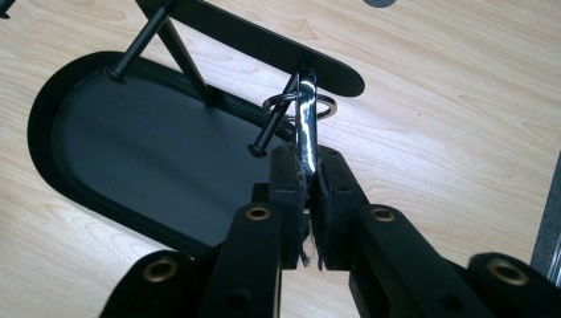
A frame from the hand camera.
How far do you reckon point (164, 239) is from point (40, 237)? Report lengths in centimetres.
=> 12.7 cm
Is the distance from the camera to point (426, 219) smaller than the distance from the camera to point (311, 64)?
=> no
Say the depth of the shiny metal key. Report lengths in centimetres. (Use "skip" if it's out of view.)
=> 8.9 cm
